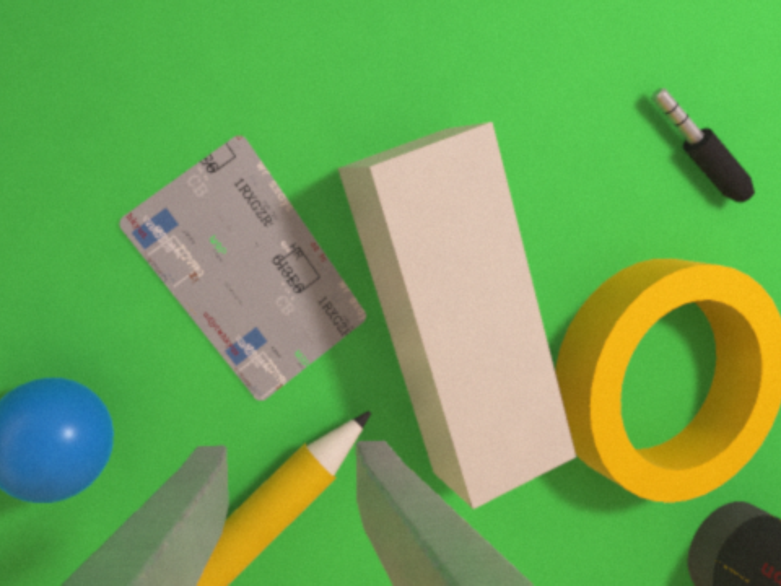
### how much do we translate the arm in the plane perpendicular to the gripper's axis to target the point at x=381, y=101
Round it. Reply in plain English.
Translate 3 cm right and 11 cm up.

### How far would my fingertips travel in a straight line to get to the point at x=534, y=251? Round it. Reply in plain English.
17 cm.

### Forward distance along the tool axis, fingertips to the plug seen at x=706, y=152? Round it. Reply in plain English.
Around 12 cm forward.

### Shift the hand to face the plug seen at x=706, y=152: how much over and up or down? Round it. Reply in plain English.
18 cm right and 9 cm up, then it's aligned.

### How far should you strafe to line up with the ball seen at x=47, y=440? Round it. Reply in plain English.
Probably 7 cm left.

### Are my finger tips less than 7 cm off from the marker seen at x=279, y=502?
Nope

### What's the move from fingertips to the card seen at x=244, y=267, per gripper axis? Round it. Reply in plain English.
Travel 2 cm left, 5 cm up and 9 cm forward.

